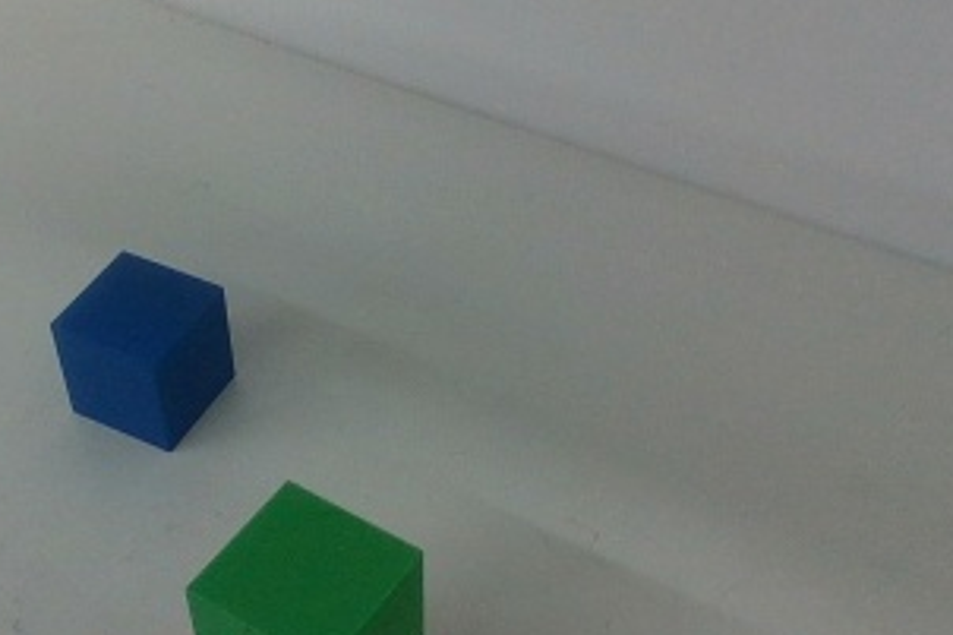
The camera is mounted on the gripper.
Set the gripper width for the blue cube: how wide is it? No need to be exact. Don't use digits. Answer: seven centimetres
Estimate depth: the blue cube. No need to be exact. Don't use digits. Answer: fifty-four centimetres
